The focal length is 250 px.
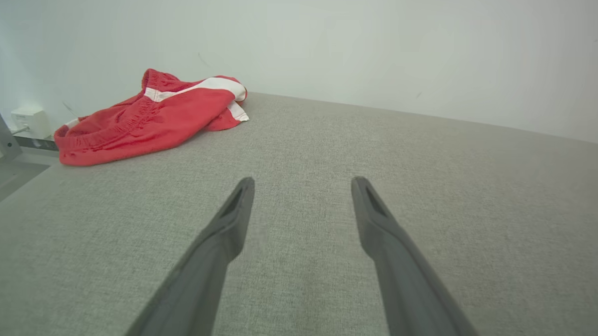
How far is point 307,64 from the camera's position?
624mm

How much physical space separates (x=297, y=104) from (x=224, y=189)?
25.8 centimetres

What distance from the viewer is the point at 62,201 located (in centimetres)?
22.7

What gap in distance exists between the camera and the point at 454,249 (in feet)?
0.688

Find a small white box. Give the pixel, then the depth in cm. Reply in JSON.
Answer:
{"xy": [29, 121], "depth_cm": 72.4}

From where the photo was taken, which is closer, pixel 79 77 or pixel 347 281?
pixel 347 281

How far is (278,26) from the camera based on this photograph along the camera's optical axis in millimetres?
587

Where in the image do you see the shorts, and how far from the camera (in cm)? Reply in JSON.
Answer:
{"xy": [149, 118], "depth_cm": 32.6}

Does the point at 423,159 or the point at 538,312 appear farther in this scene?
the point at 423,159

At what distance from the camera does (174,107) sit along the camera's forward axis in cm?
33.6

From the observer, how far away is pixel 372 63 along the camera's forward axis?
608 millimetres

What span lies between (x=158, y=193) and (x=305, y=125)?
21.6cm

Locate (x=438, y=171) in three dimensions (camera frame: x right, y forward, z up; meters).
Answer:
(0.169, 0.291, -0.004)

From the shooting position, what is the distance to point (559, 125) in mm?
629

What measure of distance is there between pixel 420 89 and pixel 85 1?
877 millimetres

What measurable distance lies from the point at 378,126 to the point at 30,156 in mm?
1059

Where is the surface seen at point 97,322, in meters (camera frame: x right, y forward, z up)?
(-0.139, 0.155, -0.106)

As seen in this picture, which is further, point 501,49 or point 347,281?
point 501,49

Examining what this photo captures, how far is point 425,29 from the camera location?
55.9 cm
